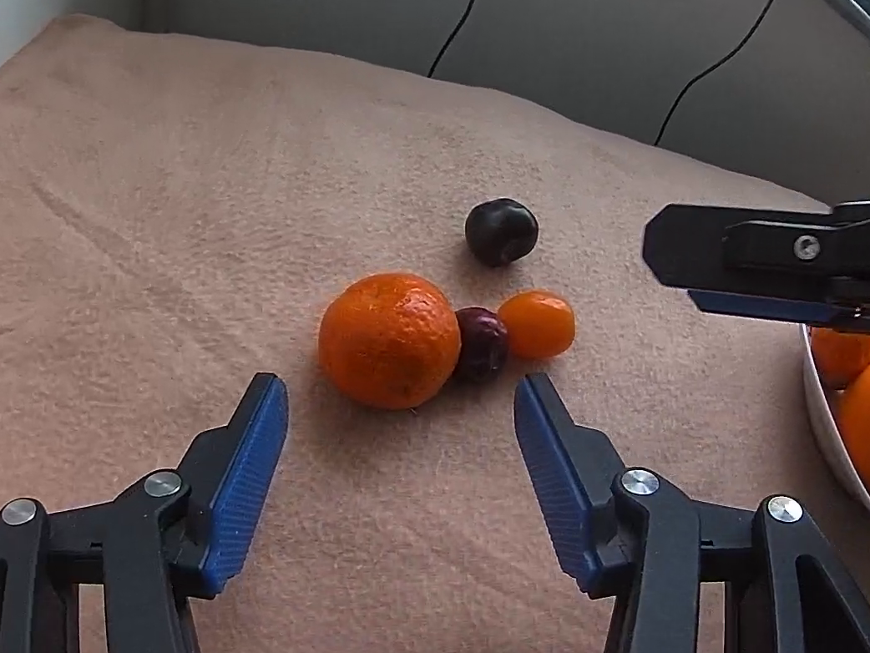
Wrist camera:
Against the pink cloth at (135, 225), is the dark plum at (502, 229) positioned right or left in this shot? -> right
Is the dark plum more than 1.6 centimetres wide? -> yes
